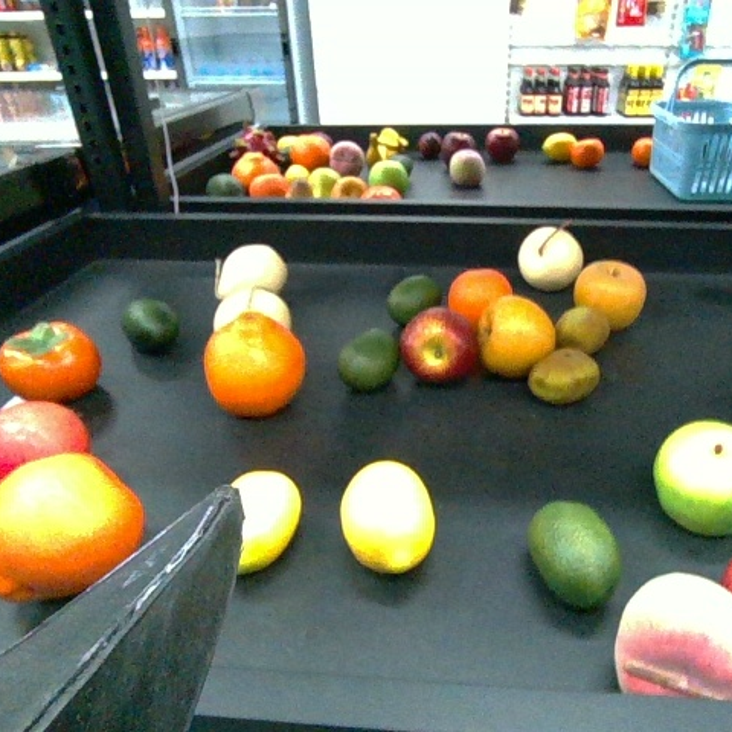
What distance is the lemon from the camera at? about 427 mm
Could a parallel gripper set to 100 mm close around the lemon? yes
